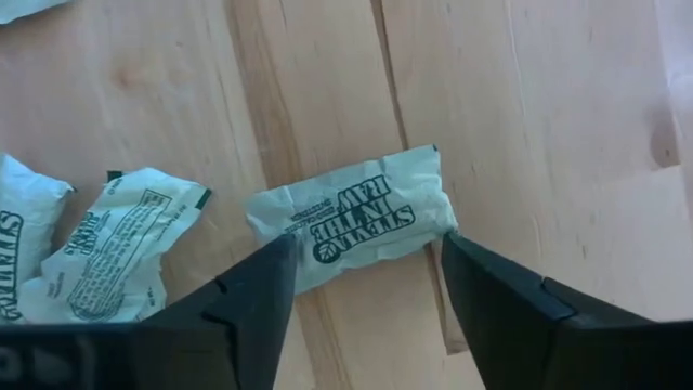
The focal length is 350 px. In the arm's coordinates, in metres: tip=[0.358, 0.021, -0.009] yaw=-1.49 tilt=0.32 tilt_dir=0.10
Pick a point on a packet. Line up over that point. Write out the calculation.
Packet: at (422, 185)
Going straight down, the gripper lands at: (377, 254)
Offset right in the image ≈ 0.012 m
Offset up in the image ≈ 0.021 m
Image right, in the arm's axes = (cos(yaw), sin(yaw)) = (cos(-1.49), sin(-1.49)) = (0.081, -0.997)
Image up, in the arm's axes = (-sin(yaw), cos(yaw)) = (0.997, 0.081)
Move = offset right * image right + offset up * image up = 0.012 * (0.081, -0.997) + 0.021 * (0.997, 0.081) = (0.022, -0.010) m
Goal = tip + move = (0.358, 0.021) + (0.022, -0.010) = (0.380, 0.011) m
Distance to move = sqrt(0.022^2 + (-0.010)^2) = 0.024 m
Lined up already (within 0.02 m)? 0.024 >= 0.02, so no
